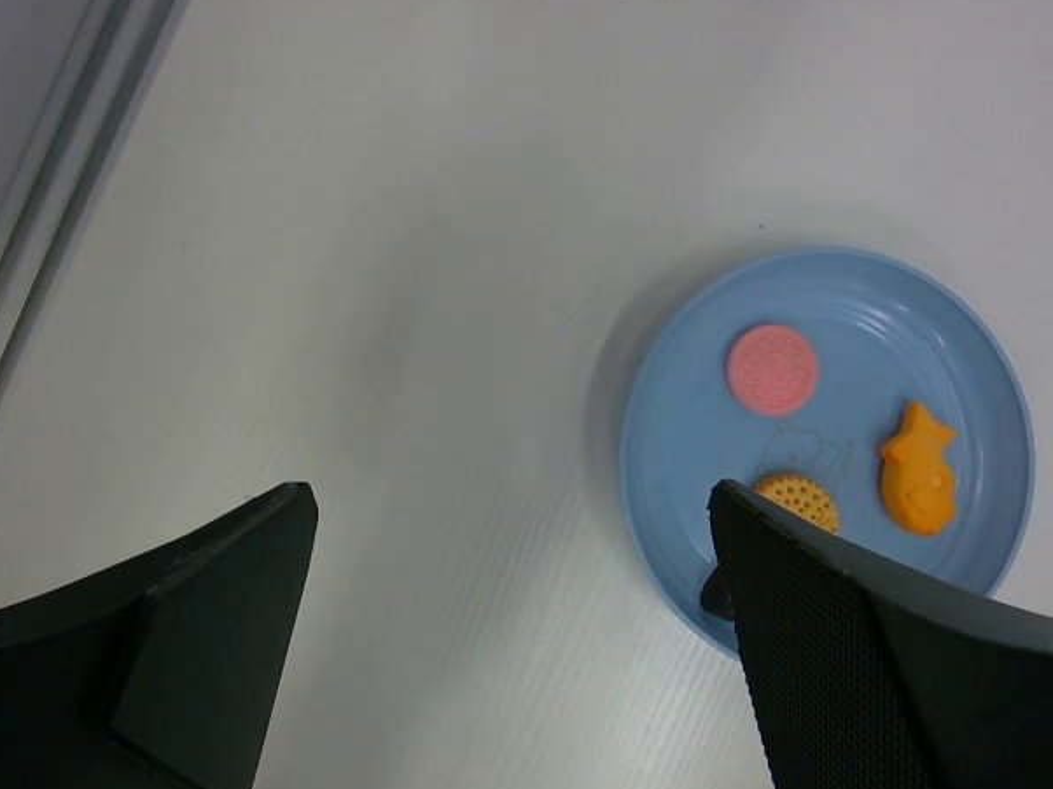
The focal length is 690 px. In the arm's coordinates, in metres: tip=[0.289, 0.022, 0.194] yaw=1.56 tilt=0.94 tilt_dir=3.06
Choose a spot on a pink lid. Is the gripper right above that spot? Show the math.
Pink lid: pixel (770, 364)
Going straight down, the gripper lands at: (478, 473)
Gap right in the image ≈ 0.141 m
Gap up in the image ≈ 0.052 m
Image right, in the arm's axes = (cos(yaw), sin(yaw)) = (cos(1.56), sin(1.56)) = (0.011, 1.000)
Image up, in the arm's axes = (-sin(yaw), cos(yaw)) = (-1.000, 0.011)
Move = gap right · image right + gap up · image up = 0.141 · (0.011, 1.000) + 0.052 · (-1.000, 0.011) = (-0.050, 0.142) m
Target = tip + move = (0.289, 0.022) + (-0.050, 0.142) = (0.239, 0.164) m
Distance to move = √((-0.050)² + 0.142²) = 0.151 m
Lined up (within 0.02 m)? 0.151 ≥ 0.02, so no
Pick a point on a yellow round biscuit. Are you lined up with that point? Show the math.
Yellow round biscuit: pixel (794, 492)
Going straight down, the gripper lands at: (478, 473)
Gap right in the image ≈ 0.151 m
Gap up in the image ≈ -0.009 m
Image right, in the arm's axes = (cos(yaw), sin(yaw)) = (cos(1.56), sin(1.56)) = (0.011, 1.000)
Image up, in the arm's axes = (-sin(yaw), cos(yaw)) = (-1.000, 0.011)
Move = gap right · image right + gap up · image up = 0.151 · (0.011, 1.000) + (-0.009) · (-1.000, 0.011) = (0.011, 0.151) m
Target = tip + move = (0.289, 0.022) + (0.011, 0.151) = (0.300, 0.173) m
Distance to move = √(0.011² + 0.151²) = 0.151 m
Lined up (within 0.02 m)? 0.151 ≥ 0.02, so no
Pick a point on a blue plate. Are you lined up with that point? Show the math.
Blue plate: pixel (896, 340)
Going straight down, the gripper lands at: (478, 473)
Gap right in the image ≈ 0.207 m
Gap up in the image ≈ 0.064 m
Image right, in the arm's axes = (cos(yaw), sin(yaw)) = (cos(1.56), sin(1.56)) = (0.011, 1.000)
Image up, in the arm's axes = (-sin(yaw), cos(yaw)) = (-1.000, 0.011)
Move = gap right · image right + gap up · image up = 0.207 · (0.011, 1.000) + 0.064 · (-1.000, 0.011) = (-0.062, 0.208) m
Target = tip + move = (0.289, 0.022) + (-0.062, 0.208) = (0.227, 0.230) m
Distance to move = √((-0.062)² + 0.208²) = 0.217 m
Lined up (within 0.02 m)? 0.217 ≥ 0.02, so no
